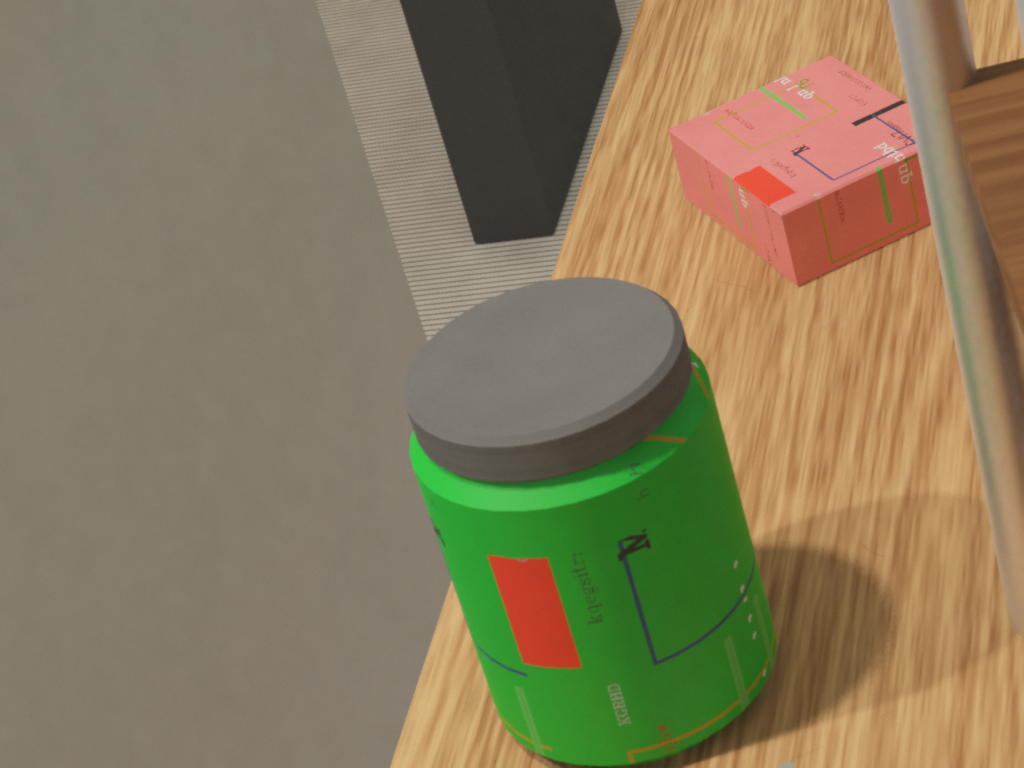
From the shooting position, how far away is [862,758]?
68.6cm

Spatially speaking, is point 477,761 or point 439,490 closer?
point 439,490

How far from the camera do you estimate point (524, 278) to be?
2.771m

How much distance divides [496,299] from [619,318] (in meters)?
0.041

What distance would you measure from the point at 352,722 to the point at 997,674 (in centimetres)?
84.5

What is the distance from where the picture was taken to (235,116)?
1425 mm

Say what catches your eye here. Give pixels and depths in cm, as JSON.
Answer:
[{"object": "box", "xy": [807, 169], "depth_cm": 88.8}]

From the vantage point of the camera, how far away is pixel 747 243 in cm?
91.3

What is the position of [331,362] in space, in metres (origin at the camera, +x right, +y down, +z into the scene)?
(-0.107, -0.013, 1.527)

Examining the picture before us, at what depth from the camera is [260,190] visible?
1449mm

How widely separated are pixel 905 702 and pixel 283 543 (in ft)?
2.524

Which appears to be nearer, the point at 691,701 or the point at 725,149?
the point at 691,701

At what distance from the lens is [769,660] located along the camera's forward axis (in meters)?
0.714

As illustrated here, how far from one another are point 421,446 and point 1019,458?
15.7 cm

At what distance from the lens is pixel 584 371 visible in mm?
662

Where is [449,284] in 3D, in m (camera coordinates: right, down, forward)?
(-0.068, -0.109, 2.801)

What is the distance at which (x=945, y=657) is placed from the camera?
27.96 inches

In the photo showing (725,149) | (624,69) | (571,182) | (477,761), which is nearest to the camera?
(477,761)
